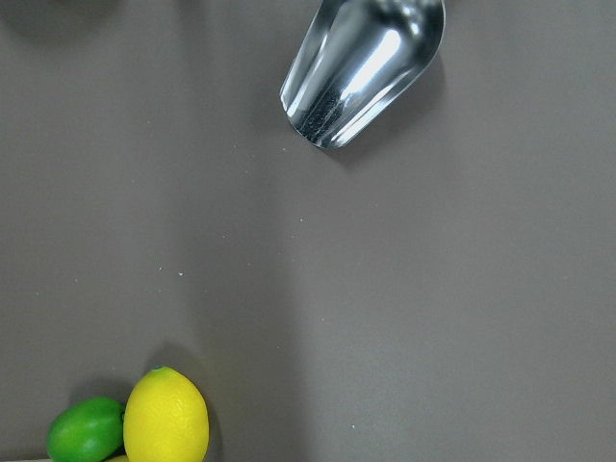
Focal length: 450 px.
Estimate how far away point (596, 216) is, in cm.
36.2
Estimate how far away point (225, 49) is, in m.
0.395
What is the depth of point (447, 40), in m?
0.374
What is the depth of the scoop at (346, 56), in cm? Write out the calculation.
Real size ≈ 9.3 cm
Opposite edges: (305, 36), (408, 87)
Apparent size = √((408 - 305)² + (87 - 36)²) = 115 px
Distance from the camera = focal length · real size / apparent size = 450 · 9.3 / 115 = 36.4 cm
